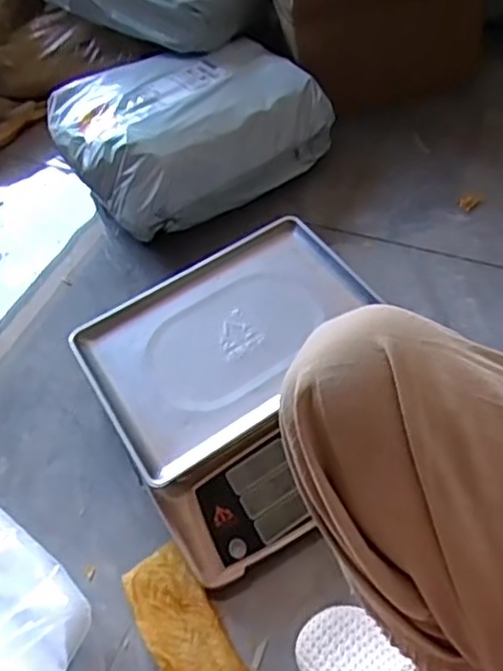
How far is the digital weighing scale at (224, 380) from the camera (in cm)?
80.9
